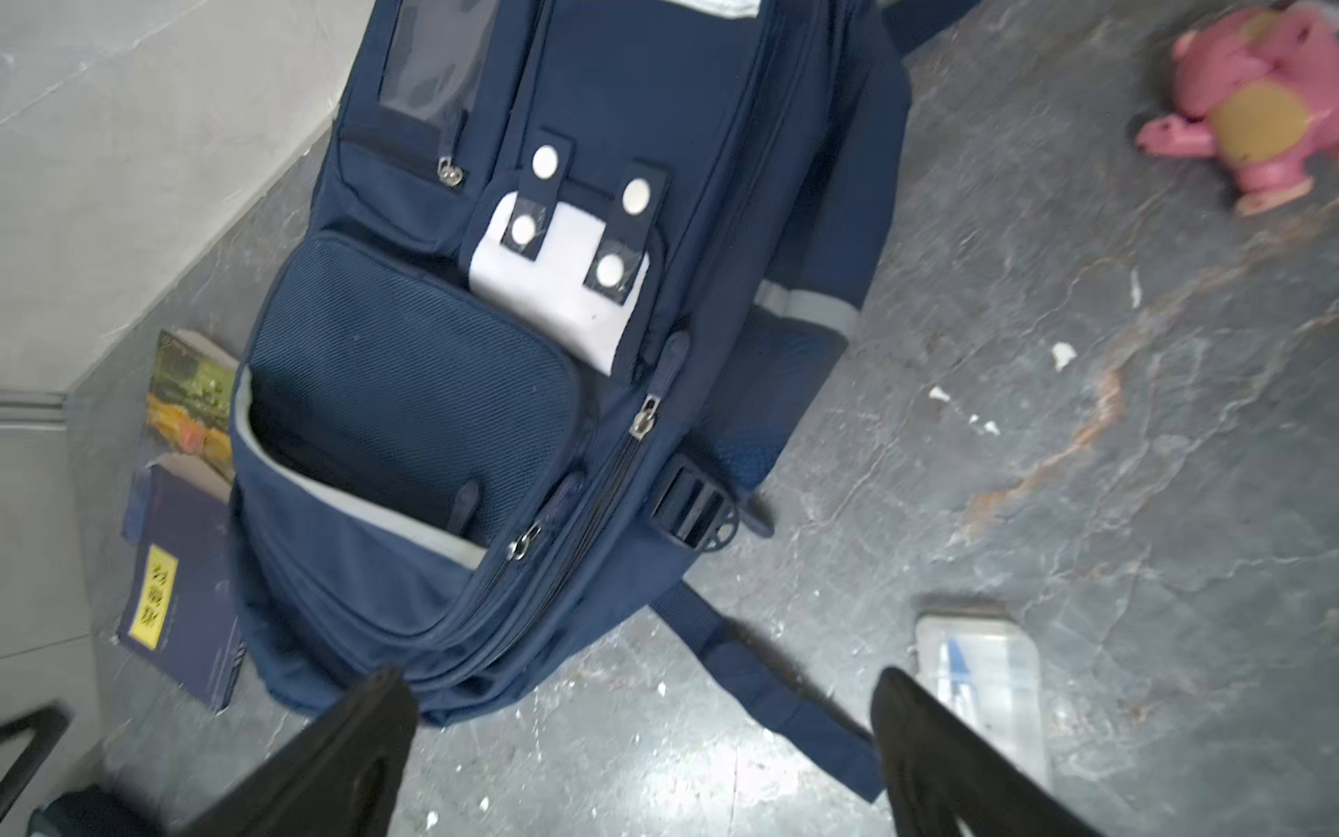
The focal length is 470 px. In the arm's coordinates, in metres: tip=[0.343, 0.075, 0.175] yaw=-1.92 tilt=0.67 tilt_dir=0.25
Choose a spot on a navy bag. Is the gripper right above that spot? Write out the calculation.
Navy bag: at (555, 323)
Where the gripper would land: (768, 543)
Error right in the image ~ -0.092 m
Error up in the image ~ 0.105 m
Image right, in the arm's axes = (cos(yaw), sin(yaw)) = (cos(-1.92), sin(-1.92)) = (-0.342, -0.940)
Image up, in the arm's axes = (-sin(yaw), cos(yaw)) = (0.940, -0.342)
Move = error right * image right + error up * image up = -0.092 * (-0.342, -0.940) + 0.105 * (0.940, -0.342) = (0.130, 0.051) m
Goal = tip + move = (0.343, 0.075) + (0.130, 0.051) = (0.473, 0.126) m
Distance to move = sqrt(0.130**2 + 0.051**2) = 0.140 m
Lined up (within 0.02 m)? 0.140 >= 0.02, so no
